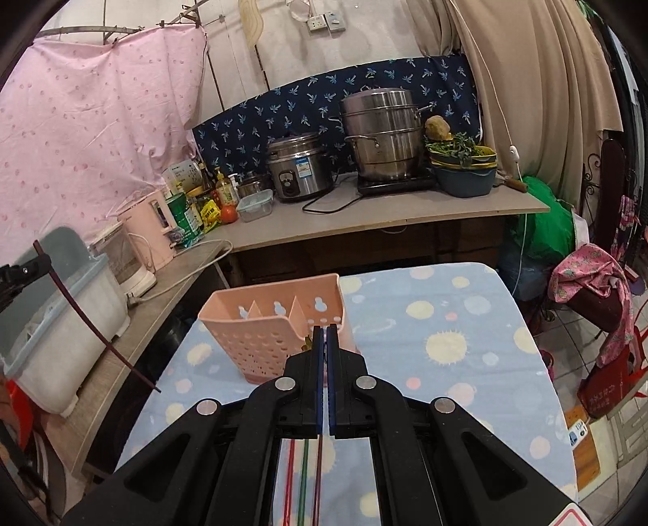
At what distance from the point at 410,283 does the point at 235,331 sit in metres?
0.33

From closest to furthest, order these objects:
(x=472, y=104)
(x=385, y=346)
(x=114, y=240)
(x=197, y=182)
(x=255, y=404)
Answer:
(x=255, y=404) < (x=385, y=346) < (x=114, y=240) < (x=472, y=104) < (x=197, y=182)

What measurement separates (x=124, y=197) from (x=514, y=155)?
4.768 feet

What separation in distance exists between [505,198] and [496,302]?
48.9cm

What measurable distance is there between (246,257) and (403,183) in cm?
62.5

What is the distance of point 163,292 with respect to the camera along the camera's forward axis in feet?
1.86

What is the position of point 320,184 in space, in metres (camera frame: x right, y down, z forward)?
(-0.019, -0.346, 0.956)

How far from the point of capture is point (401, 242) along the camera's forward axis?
0.79 meters

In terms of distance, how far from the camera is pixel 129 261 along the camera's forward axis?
62.0cm

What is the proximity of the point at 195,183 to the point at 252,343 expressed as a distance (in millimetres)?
1163

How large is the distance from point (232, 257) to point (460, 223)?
2.668 feet

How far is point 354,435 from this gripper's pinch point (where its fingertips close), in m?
0.07

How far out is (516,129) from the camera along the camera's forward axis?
28.29 inches

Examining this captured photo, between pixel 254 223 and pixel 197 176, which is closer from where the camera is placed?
pixel 254 223

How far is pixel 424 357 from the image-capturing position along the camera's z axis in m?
0.32

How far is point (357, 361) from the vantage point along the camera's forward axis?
9.3cm

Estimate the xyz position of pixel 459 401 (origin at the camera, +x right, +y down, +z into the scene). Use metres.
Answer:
(0.166, 0.161, 0.249)

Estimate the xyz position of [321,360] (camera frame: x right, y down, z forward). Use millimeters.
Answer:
(-2, 35, 95)

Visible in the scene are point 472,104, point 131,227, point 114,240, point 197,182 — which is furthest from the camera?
point 197,182

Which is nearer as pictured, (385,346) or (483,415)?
(483,415)

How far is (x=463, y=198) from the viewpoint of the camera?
682 mm

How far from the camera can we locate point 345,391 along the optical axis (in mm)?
77

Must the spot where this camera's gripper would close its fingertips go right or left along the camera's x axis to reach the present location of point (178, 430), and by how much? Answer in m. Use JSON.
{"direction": "left", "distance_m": 0.042}

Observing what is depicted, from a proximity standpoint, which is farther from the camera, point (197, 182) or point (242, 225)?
point (197, 182)

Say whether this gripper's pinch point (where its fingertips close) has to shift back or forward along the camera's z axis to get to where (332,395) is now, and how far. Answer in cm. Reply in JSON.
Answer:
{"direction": "back", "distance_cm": 5.2}

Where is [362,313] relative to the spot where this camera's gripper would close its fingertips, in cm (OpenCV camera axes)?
(6.3, 3.7, 30.5)

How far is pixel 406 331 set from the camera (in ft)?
1.23
